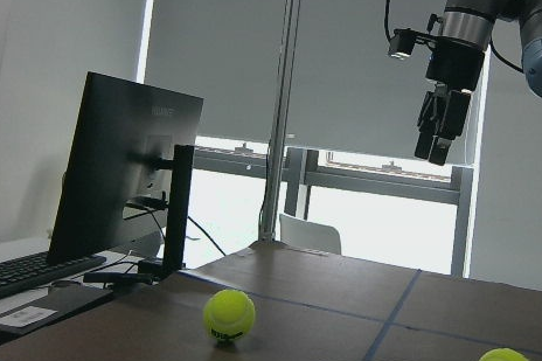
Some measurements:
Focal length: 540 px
the ball located at <228, 310> est. width: 2.6 in
the ball located at <228, 310> depth from viewpoint: 28.0 in
